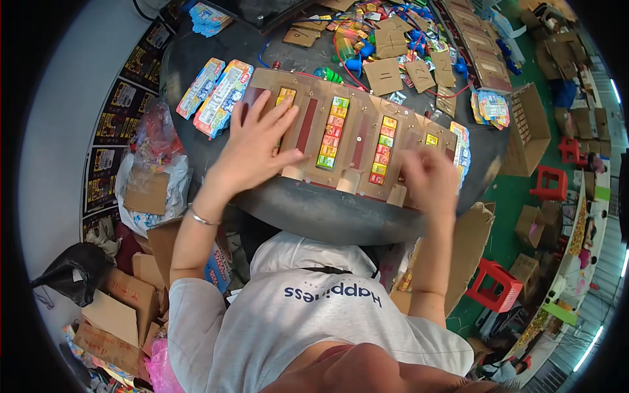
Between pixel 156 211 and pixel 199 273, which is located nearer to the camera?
pixel 199 273

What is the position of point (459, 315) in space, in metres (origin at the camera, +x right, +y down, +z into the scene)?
(1.523, 1.371, 1.682)

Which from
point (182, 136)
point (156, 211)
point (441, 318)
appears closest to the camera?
point (441, 318)

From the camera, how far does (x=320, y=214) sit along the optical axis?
15.71 inches

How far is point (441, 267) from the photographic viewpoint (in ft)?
1.03

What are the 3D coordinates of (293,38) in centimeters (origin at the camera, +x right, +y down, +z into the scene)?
(-7.5, -34.5, 33.1)

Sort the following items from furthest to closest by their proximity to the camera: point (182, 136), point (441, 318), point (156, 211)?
point (156, 211) > point (182, 136) > point (441, 318)

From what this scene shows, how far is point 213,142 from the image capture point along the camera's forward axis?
35.7 cm

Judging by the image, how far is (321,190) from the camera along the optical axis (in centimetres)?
39.3

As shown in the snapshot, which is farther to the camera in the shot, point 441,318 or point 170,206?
point 170,206

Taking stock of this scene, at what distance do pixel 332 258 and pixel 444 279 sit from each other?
243 mm

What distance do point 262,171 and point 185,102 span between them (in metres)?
0.30

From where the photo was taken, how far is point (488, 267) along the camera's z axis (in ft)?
4.19

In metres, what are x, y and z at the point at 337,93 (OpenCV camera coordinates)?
(0.015, -0.179, 0.310)

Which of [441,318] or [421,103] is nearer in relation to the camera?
[441,318]

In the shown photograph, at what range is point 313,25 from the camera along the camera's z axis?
0.32 metres

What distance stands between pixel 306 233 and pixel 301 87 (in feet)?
0.92

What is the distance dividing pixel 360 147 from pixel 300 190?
14.1 cm

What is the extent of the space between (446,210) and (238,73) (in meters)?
0.44

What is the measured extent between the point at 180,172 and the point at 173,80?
46.5 centimetres

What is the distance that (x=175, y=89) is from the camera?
1.075 feet

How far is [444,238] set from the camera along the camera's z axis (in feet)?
0.95

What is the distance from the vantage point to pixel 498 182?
1420 mm
